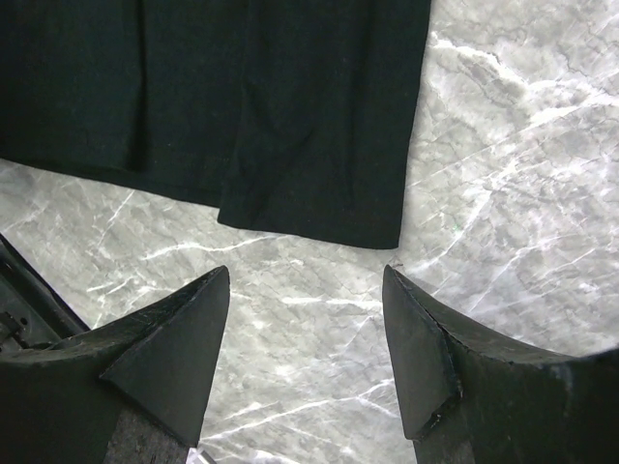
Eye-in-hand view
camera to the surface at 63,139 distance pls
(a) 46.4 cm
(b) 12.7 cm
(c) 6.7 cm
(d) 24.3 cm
(d) 24.3 cm
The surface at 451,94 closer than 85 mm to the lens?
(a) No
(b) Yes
(a) No
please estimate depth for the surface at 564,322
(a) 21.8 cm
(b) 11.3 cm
(a) 21.8 cm
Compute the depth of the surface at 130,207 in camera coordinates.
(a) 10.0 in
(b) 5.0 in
(a) 10.0 in
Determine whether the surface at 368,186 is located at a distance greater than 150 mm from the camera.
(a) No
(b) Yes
(b) Yes
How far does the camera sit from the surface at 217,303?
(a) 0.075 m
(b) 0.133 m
(b) 0.133 m
